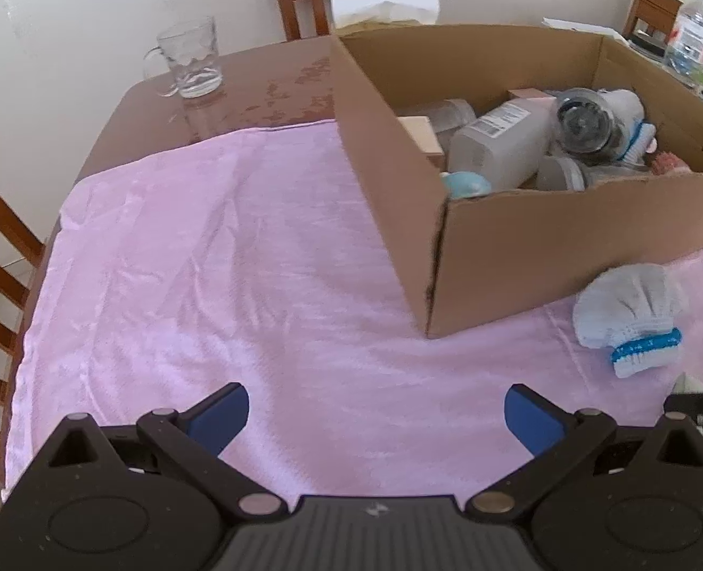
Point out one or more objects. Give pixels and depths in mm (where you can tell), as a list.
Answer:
- glass mug (189,58)
- cardboard box (567,250): 175 mm
- pink cloth (221,266): 263 mm

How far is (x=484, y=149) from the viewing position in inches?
9.22

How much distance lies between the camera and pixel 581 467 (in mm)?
66

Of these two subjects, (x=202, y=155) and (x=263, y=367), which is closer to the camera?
(x=263, y=367)

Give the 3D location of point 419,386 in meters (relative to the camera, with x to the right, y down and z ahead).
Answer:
(0.036, 0.054, 0.206)

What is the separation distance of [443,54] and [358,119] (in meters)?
0.121

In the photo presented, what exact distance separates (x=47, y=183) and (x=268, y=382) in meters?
1.431

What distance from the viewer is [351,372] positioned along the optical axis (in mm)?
213

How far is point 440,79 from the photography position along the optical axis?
1.007ft

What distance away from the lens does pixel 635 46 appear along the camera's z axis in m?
0.411

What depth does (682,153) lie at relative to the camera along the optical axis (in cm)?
24.9

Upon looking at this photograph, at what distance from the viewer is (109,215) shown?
0.312 meters

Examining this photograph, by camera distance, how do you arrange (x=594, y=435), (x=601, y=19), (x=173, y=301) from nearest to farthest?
1. (x=594, y=435)
2. (x=173, y=301)
3. (x=601, y=19)

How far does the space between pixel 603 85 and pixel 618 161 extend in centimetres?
13.9

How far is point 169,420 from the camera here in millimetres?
94

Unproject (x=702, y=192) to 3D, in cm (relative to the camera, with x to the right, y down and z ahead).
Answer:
(20.5, -5.7, 16.1)

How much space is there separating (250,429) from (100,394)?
0.108 meters

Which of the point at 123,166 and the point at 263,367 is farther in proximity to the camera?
the point at 123,166
